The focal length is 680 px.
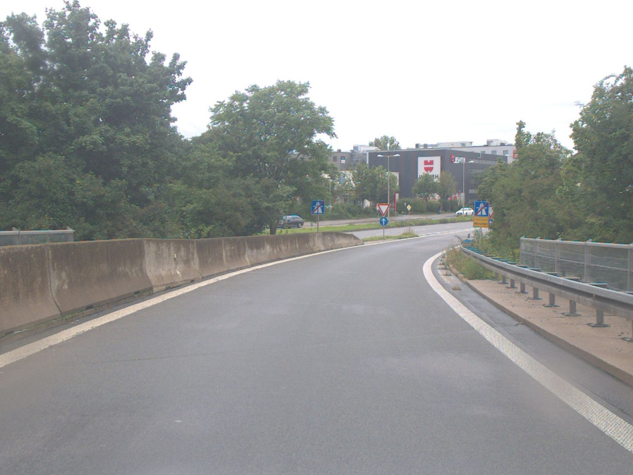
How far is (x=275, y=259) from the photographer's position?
26491 millimetres

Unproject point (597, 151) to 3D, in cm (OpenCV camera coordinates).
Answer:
(673, -196, 1622)

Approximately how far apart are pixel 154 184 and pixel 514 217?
16318mm

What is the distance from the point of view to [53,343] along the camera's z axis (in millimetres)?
8471

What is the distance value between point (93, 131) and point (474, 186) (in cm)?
2712

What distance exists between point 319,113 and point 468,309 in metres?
29.0

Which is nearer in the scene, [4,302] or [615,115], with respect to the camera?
[4,302]

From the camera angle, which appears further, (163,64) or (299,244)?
(299,244)

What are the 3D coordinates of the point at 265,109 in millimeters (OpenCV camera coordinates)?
(-2874, -6891, 38771)

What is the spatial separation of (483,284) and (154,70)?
34.3ft

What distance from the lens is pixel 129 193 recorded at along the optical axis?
59.0 ft

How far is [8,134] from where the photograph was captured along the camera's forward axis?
666 inches

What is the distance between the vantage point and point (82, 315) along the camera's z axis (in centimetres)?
1042

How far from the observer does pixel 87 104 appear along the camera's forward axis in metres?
16.2

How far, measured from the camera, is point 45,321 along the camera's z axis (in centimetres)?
924

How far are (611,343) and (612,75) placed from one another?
986 centimetres

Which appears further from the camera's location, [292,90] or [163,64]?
[292,90]

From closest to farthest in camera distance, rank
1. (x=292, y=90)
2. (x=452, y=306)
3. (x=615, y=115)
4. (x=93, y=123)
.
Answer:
(x=452, y=306) → (x=615, y=115) → (x=93, y=123) → (x=292, y=90)

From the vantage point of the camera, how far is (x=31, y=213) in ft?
50.7

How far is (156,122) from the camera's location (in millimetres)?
18292

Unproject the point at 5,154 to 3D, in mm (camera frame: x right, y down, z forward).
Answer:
(-7302, -1851, 16188)

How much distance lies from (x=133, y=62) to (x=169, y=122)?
1973 millimetres

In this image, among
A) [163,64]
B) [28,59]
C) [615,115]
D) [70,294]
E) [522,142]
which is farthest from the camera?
[522,142]
